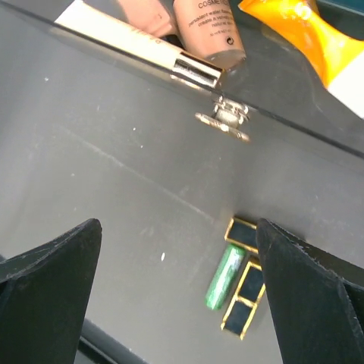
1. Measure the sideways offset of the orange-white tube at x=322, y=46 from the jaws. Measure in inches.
3.3 in to the right.
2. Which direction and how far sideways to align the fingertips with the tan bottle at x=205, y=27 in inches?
0.6 in to the right.
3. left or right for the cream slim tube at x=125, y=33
Left.
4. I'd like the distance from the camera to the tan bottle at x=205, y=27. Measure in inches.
7.3 in.
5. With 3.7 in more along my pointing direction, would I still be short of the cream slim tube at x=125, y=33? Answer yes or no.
Yes.
